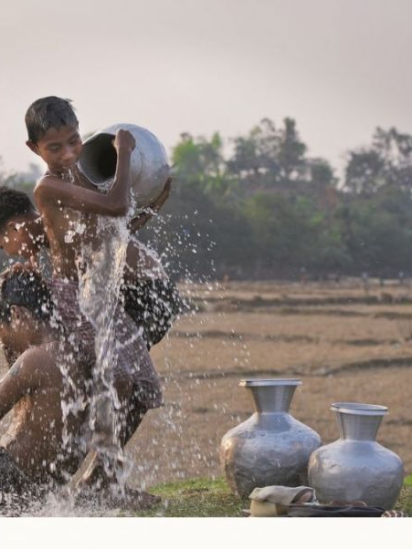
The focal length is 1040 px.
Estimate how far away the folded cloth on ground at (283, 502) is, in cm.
338.5
